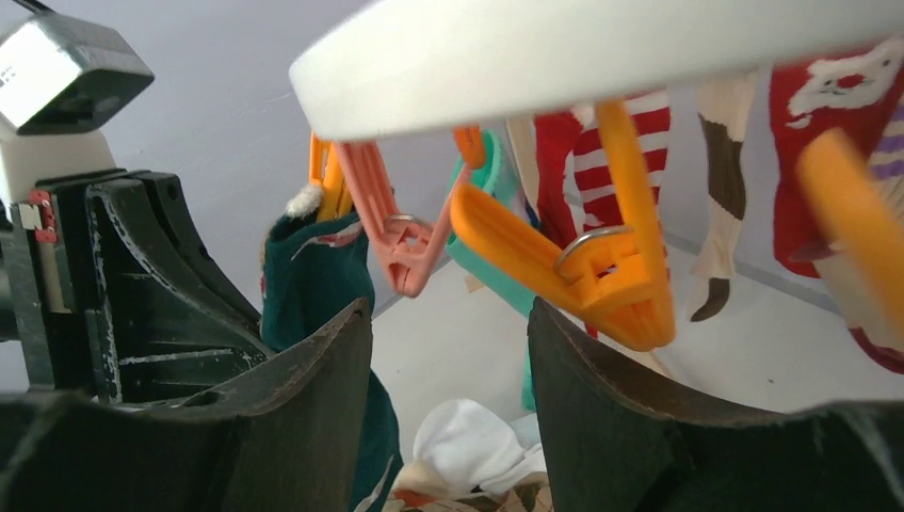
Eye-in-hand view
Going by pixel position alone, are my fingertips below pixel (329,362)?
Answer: No.
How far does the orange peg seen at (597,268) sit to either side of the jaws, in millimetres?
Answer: Right: 35 mm.
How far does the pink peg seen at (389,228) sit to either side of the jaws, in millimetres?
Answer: Left: 19 mm.
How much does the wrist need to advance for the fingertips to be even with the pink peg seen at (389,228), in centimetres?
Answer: 1.7 cm.
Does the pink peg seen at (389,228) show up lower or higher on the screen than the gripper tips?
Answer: Higher.
